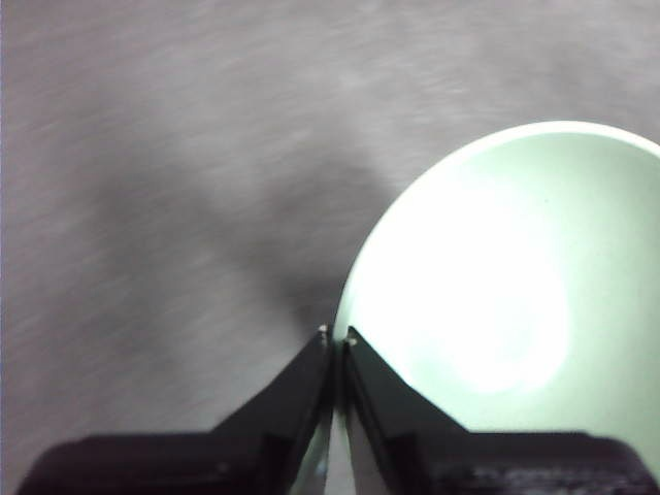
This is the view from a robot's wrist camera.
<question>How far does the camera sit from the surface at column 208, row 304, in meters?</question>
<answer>0.323 meters</answer>
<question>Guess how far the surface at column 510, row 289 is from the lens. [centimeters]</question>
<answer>17.0 centimeters</answer>
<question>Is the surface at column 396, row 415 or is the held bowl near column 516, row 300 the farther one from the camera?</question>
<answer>the held bowl near column 516, row 300</answer>
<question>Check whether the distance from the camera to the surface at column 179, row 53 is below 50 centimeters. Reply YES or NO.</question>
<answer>YES</answer>
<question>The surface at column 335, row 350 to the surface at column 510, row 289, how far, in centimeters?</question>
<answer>8.3 centimeters</answer>
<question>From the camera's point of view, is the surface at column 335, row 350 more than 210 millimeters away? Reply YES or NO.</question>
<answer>NO</answer>
